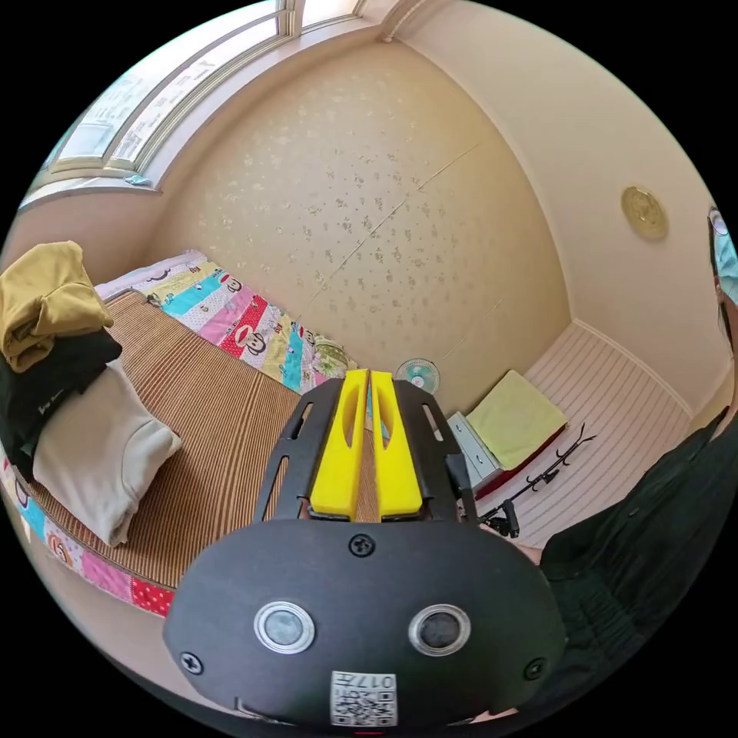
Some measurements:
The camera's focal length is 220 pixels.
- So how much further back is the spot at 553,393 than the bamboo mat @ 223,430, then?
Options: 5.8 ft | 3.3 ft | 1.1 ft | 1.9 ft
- 5.8 ft
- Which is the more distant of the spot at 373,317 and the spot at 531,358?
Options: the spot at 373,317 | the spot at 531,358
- the spot at 531,358
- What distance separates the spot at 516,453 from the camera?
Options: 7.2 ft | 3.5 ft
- 7.2 ft
